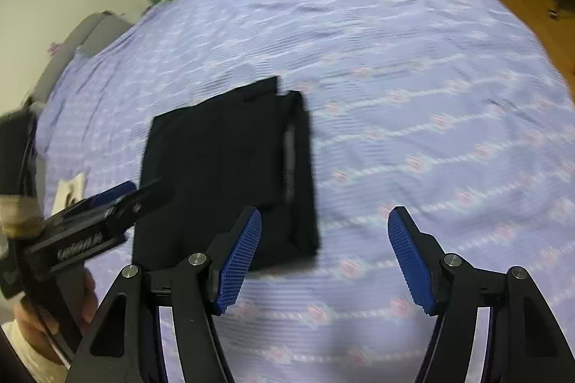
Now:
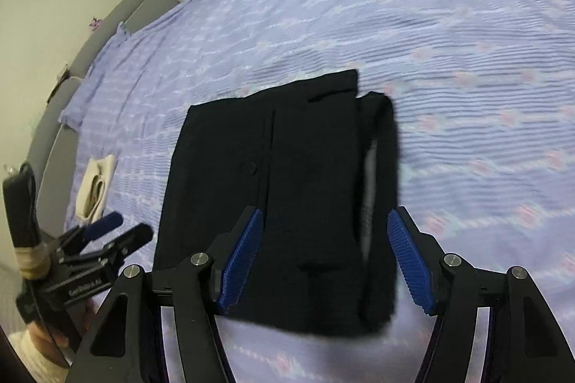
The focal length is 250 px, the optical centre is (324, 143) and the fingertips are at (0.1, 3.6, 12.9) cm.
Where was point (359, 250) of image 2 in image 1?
[284, 197]
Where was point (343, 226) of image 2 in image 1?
[272, 184]
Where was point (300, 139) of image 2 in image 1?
[239, 130]
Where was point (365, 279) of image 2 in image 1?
[293, 218]
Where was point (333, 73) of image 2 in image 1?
[263, 79]
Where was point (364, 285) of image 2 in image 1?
[293, 225]
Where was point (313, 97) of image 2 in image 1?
[248, 98]
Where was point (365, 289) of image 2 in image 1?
[293, 226]
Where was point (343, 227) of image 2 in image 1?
[272, 185]
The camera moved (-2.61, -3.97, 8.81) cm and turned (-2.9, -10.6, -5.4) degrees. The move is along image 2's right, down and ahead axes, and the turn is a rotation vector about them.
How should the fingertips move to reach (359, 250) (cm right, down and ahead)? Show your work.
Match in image 1: (284, 197)
Lens distortion: too large to triangulate
Depth ≈ 19.1 cm
Right of the camera ≈ 2.9 cm
Down from the camera ≈ 8.9 cm
Offset = (right, down, depth) - fingertips = (2.9, 8.9, 19.1) - (0.1, 3.6, 12.9) = (2.8, 5.3, 6.2) cm
Would closing now pinch that exact spot? no
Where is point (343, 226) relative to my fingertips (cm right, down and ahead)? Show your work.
Match in image 1: (272, 184)
Lens distortion: small
Without the rotation = (272, 184) rotated by (2.9, 10.6, 5.4) degrees = (316, 168)
Disparity in y = 168 - 226 = -58 px
Pixels from centre = 168 - 143 = 25 px
Depth = (focal length × move down - pixels from centre × move ahead) / disparity = (250 × (-3.97) - 25 × 8.81) / (-58) = (-992.5 - 220.25) / (-58) = -1212.75 / (-58) = 20.9 cm
Right of the camera ≈ 1.6 cm
Down from the camera ≈ 7.2 cm
Offset = (right, down, depth) - fingertips = (1.6, 7.2, 20.9) - (0.1, 3.6, 12.9) = (1.5, 3.6, 8.0) cm
Would closing now pinch that exact spot? no
